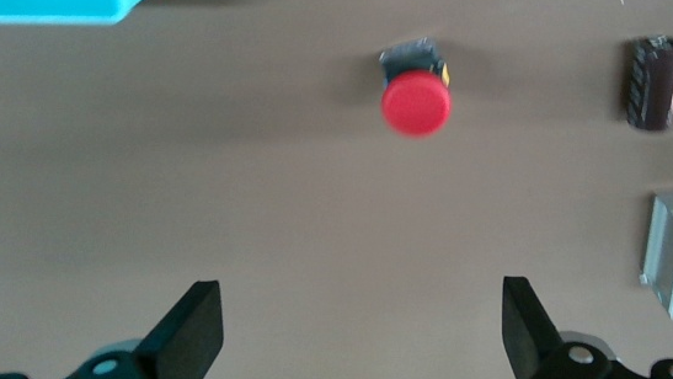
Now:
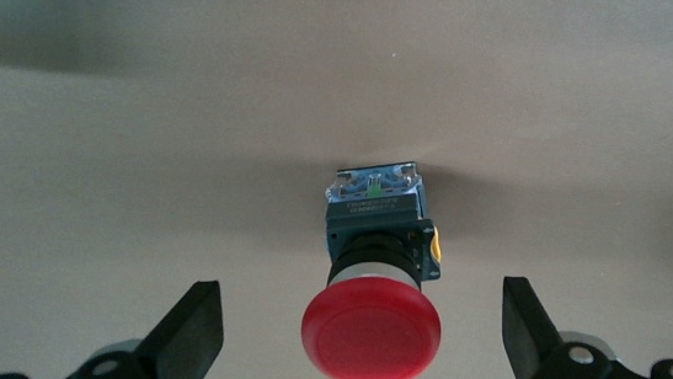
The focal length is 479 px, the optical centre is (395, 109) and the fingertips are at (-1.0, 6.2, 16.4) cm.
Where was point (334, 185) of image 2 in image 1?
[383, 53]
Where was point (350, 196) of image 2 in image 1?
[393, 55]
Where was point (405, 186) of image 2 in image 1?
[425, 45]
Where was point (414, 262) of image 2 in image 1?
[435, 75]
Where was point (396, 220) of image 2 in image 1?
[422, 59]
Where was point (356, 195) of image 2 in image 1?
[397, 54]
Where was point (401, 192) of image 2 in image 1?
[424, 48]
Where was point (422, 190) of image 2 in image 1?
[436, 47]
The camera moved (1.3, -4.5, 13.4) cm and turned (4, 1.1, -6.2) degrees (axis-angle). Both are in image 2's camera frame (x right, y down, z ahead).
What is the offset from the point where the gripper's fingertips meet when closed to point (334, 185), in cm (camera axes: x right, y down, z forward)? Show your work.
In image 1: (383, 53)
Lens distortion: small
Without the rotation = (383, 53) rotated by (-4, -1.1, 6.2) degrees = (378, 85)
Disparity in y = 85 - 185 = -100 px
Pixels from centre = 85 - 109 = -24 px
Depth = (focal length × move down - pixels from centre × move ahead) / disparity = (479 × (-4.5) - (-24) × 13.4) / (-100) = (-2155.5 - (-321.6)) / (-100) = -1833.9 / (-100) = 18.3 cm
Right of the camera = (x - centre x) × depth / focal length = (334 - 395) × 18.3 / 479 = -2.3 cm
Down from the camera = (y - centre y) × depth / focal length = (185 - 109) × 18.3 / 479 = 2.9 cm
From the fingertips = (right, down, depth) - fingertips = (-2.3, 2.9, 18.3) - (-1.0, 6.2, 16.4) = (-1.3, -3.3, 1.9) cm
Between the fingers? no
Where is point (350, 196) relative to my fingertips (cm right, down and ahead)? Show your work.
In image 1: (393, 55)
Lens distortion: small
Without the rotation = (393, 55) rotated by (-4, -1.1, 6.2) degrees = (388, 88)
Disparity in y = 88 - 196 = -108 px
Pixels from centre = 88 - 109 = -21 px
Depth = (focal length × move down - pixels from centre × move ahead) / disparity = (479 × (-4.5) - (-21) × 13.4) / (-108) = (-2155.5 - (-281.4)) / (-108) = -1874.1 / (-108) = 17.4 cm
Right of the camera = (x - centre x) × depth / focal length = (350 - 395) × 17.4 / 479 = -1.6 cm
Down from the camera = (y - centre y) × depth / focal length = (196 - 109) × 17.4 / 479 = 3.2 cm
From the fingertips = (right, down, depth) - fingertips = (-1.6, 3.2, 17.4) - (-1.0, 6.2, 16.4) = (-0.6, -3.0, 1.0) cm
Between the fingers? no
